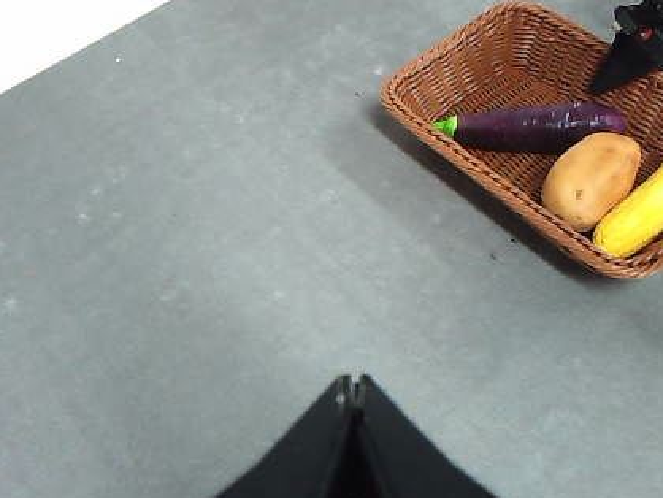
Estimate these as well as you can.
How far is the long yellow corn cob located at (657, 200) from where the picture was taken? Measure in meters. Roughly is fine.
0.54 meters
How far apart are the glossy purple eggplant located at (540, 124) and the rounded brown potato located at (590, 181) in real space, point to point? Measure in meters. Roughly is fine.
0.09 meters
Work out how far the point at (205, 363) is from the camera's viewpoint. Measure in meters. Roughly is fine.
0.58 meters
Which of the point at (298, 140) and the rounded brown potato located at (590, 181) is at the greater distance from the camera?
the point at (298, 140)
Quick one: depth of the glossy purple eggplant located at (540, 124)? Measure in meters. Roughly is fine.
0.62 meters
